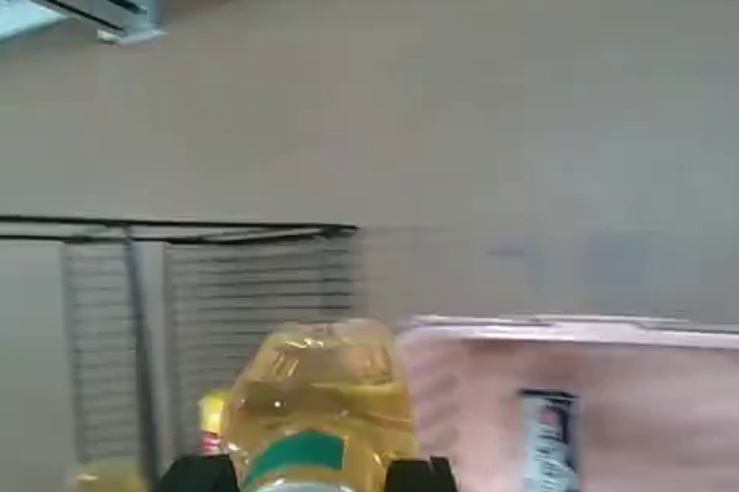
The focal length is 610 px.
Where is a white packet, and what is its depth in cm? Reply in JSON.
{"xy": [548, 450], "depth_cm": 46.9}
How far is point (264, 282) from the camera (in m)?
0.608
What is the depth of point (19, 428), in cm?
79.1
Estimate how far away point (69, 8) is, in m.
0.599
